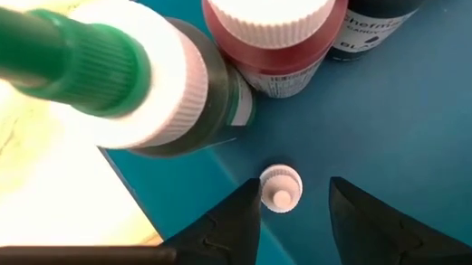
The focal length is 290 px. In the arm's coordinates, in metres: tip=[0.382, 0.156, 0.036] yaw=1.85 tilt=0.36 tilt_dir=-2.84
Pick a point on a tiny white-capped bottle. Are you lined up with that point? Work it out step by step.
Tiny white-capped bottle: at (280, 188)
Spot straight below the gripper: (294, 186)
Offset right in the picture ≈ -0.007 m
Offset up in the picture ≈ -0.001 m
Picture right, in the arm's axes = (cos(yaw), sin(yaw)) = (cos(1.85), sin(1.85)) = (-0.276, 0.961)
Picture up, in the arm's axes = (-sin(yaw), cos(yaw)) = (-0.961, -0.276)
Move = offset right × picture right + offset up × picture up = -0.007 × (-0.276, 0.961) + (-0.001) × (-0.961, -0.276) = (0.003, -0.006) m
New position = tip + move = (0.382, 0.156) + (0.003, -0.006) = (0.385, 0.150) m
Length of the move = √(0.003² + (-0.006)²) = 0.007 m
Lined up (within 0.02 m)? 0.007 < 0.02, so yes
